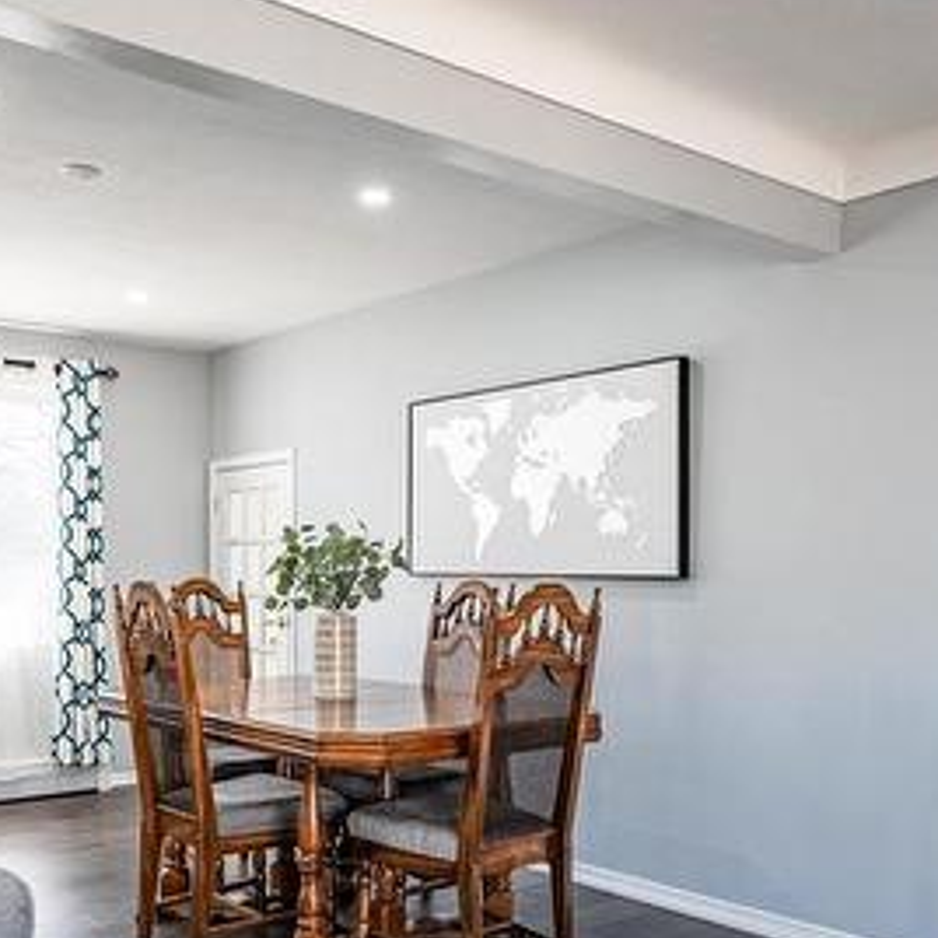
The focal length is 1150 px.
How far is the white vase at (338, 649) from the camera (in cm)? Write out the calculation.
Edge pixels: (335, 610), (334, 700)
Real size ~ 30.8 cm
Apparent size = sqrt((335 - 334)**2 + (700 - 610)**2) = 90 px
Distance from the camera = focal length * real size / apparent size = 1150 * 30.8 / 90 = 393.6 cm
